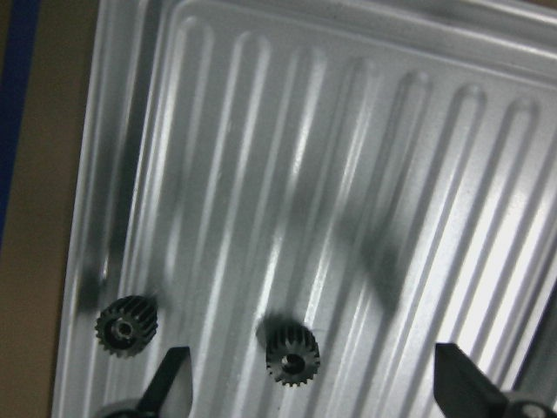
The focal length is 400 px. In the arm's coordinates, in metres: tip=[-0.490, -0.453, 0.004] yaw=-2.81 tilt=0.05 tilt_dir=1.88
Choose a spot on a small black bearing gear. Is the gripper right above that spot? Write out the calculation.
Small black bearing gear: pixel (126, 326)
Spot straight below the gripper: (310, 354)
Error right in the image ≈ -0.071 m
Error up in the image ≈ 0.014 m
Image right, in the arm's axes = (cos(yaw), sin(yaw)) = (cos(-2.81), sin(-2.81)) = (-0.946, -0.326)
Image up, in the arm's axes = (-sin(yaw), cos(yaw)) = (0.326, -0.946)
Move = error right × image right + error up × image up = -0.071 × (-0.946, -0.326) + 0.014 × (0.326, -0.946) = (0.072, 0.010) m
Target = tip + move = (-0.490, -0.453) + (0.072, 0.010) = (-0.418, -0.443) m
Distance to move = √(0.072² + 0.010²) = 0.073 m
Lined up (within 0.02 m)? 0.073 ≥ 0.02, so no
